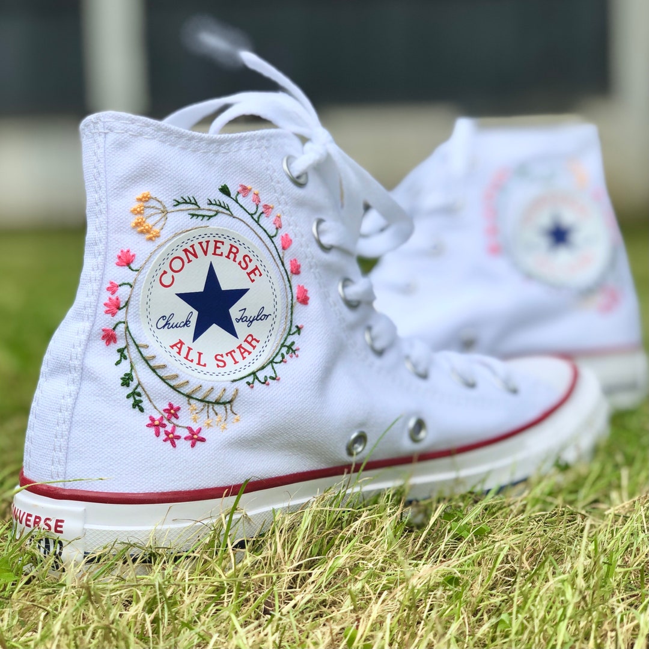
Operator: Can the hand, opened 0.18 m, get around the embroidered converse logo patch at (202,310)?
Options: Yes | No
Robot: Yes
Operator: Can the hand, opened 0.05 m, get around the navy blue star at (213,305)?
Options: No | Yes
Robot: Yes
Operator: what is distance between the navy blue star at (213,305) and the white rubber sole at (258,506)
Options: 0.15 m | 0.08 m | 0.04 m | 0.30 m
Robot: 0.08 m
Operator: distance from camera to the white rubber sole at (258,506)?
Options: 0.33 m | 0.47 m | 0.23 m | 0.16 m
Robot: 0.47 m
